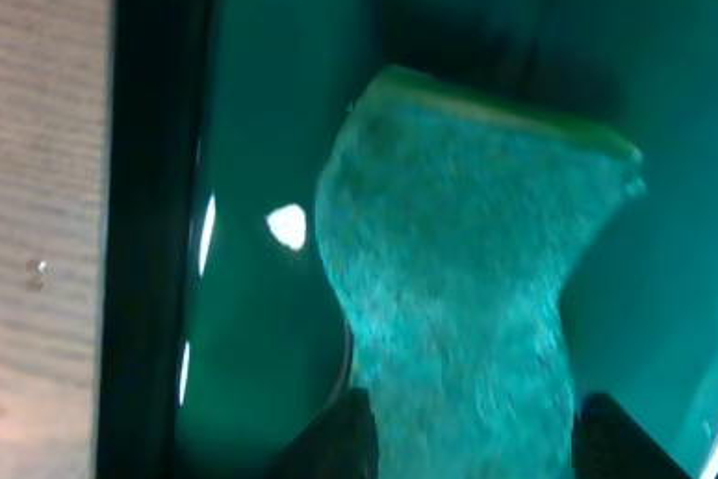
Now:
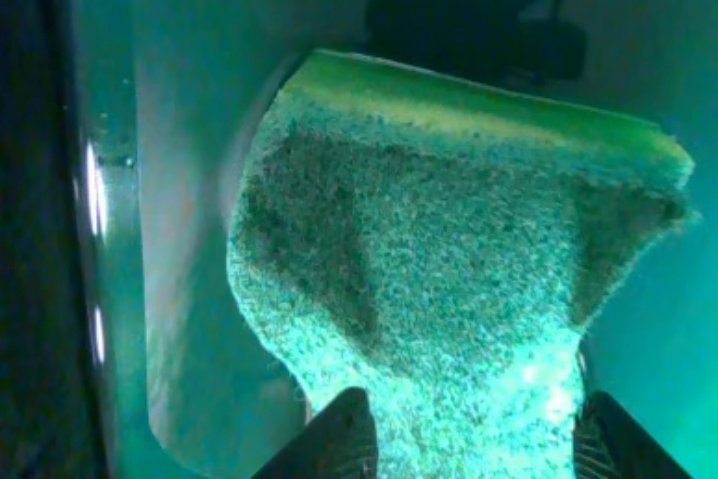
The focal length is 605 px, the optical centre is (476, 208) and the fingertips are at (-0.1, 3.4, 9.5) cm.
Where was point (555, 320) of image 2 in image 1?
[545, 262]
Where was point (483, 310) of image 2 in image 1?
[497, 247]
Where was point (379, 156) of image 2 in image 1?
[435, 131]
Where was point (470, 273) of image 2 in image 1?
[490, 218]
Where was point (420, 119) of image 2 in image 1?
[456, 110]
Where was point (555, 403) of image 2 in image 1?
[540, 336]
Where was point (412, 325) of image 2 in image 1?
[447, 256]
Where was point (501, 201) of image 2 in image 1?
[513, 166]
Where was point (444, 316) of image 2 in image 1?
[470, 249]
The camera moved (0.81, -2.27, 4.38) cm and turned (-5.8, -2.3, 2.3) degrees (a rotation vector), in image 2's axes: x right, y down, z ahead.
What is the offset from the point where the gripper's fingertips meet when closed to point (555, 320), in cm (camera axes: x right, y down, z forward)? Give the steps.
Match in image 1: (545, 262)
Lens distortion: small
Corrected for the turn = (545, 262) rotated by (5.8, 2.3, -2.3) degrees = (570, 197)
Disparity in y = 197 - 320 = -123 px
Pixels from centre = 197 - 208 = -11 px
Depth = (focal length × move down - pixels from centre × move ahead) / disparity = (605 × (-2.27) - (-11) × 4.38) / (-123) = (-1373.35 - (-48.18)) / (-123) = -1325.17 / (-123) = 10.8 cm
Right of the camera = (x - centre x) × depth / focal length = (555 - 476) × 10.8 / 605 = 1.4 cm
Down from the camera = (y - centre y) × depth / focal length = (320 - 208) × 10.8 / 605 = 2.0 cm
Offset = (right, down, depth) - fingertips = (1.4, 2.0, 10.8) - (-0.1, 3.4, 9.5) = (1.5, -1.4, 1.3) cm
Between the fingers? no
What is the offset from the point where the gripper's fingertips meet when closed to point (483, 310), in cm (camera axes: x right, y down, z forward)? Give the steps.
Match in image 1: (497, 247)
Lens distortion: small
Corrected for the turn = (497, 247) rotated by (5.8, 2.3, -2.3) degrees = (522, 184)
Disparity in y = 184 - 310 = -126 px
Pixels from centre = 184 - 208 = -24 px
Depth = (focal length × move down - pixels from centre × move ahead) / disparity = (605 × (-2.27) - (-24) × 4.38) / (-126) = (-1373.35 - (-105.12)) / (-126) = -1268.23 / (-126) = 10.1 cm
Right of the camera = (x - centre x) × depth / focal length = (483 - 476) × 10.1 / 605 = 0.1 cm
Down from the camera = (y - centre y) × depth / focal length = (310 - 208) × 10.1 / 605 = 1.7 cm
Offset = (right, down, depth) - fingertips = (0.1, 1.7, 10.1) - (-0.1, 3.4, 9.5) = (0.2, -1.7, 0.6) cm
Between the fingers? maybe
